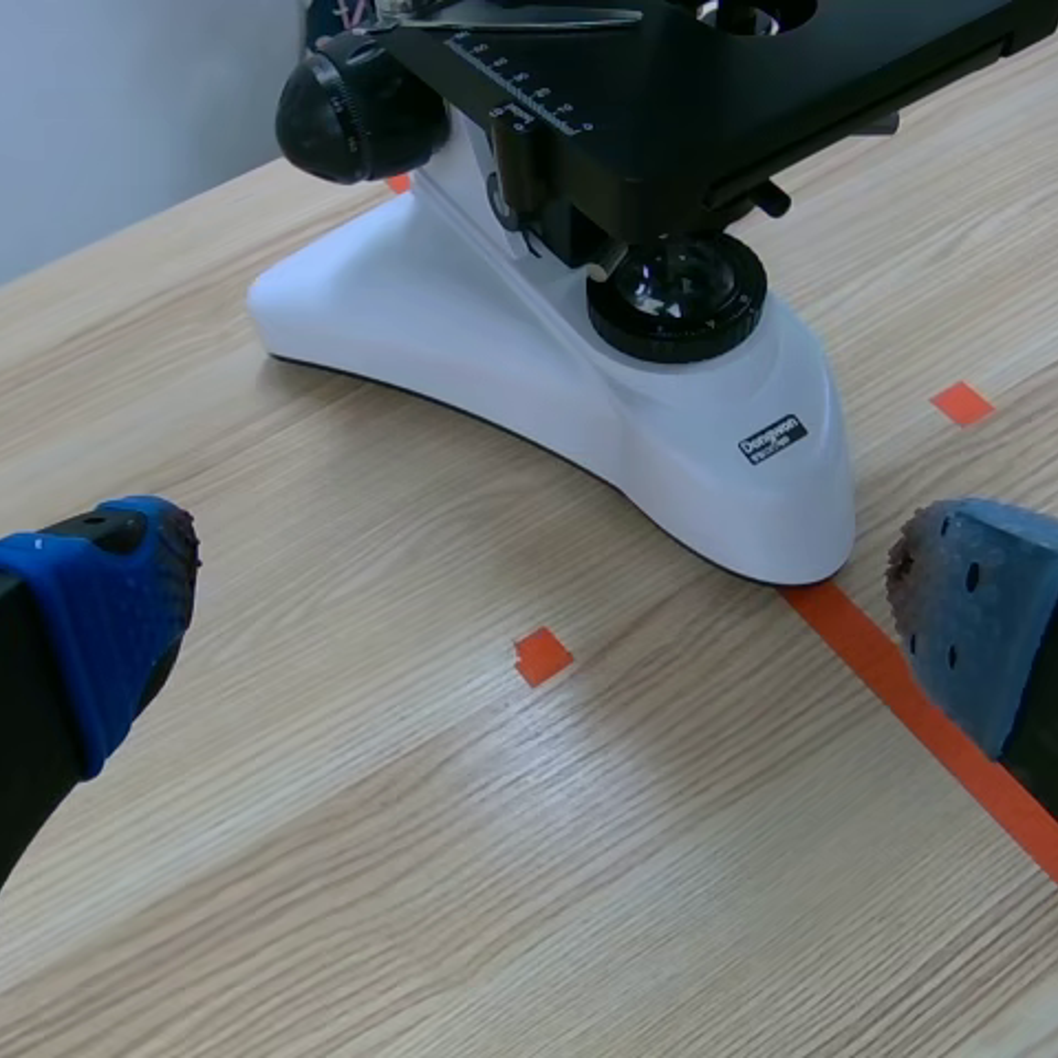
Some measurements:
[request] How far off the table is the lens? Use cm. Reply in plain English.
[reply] The camera is at 30.3 cm.
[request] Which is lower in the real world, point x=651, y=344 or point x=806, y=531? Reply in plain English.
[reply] Point x=806, y=531 is lower.
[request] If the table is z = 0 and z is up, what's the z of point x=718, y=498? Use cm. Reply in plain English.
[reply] It's 4.8 cm up.
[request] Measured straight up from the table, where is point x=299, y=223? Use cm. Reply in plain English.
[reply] It's 0.0 cm up.
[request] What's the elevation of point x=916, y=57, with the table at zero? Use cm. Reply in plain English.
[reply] It's 18.5 cm up.
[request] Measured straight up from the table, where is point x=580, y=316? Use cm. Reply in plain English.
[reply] It's 7.8 cm up.
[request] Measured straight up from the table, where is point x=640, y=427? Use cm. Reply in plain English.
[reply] Its height is 6.2 cm.
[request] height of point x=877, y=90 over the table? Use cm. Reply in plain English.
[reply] It's 18.2 cm up.
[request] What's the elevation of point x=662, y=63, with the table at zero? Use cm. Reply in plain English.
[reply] It's 18.7 cm up.
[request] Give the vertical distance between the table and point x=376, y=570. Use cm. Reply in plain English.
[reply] Its height is 0.0 cm.
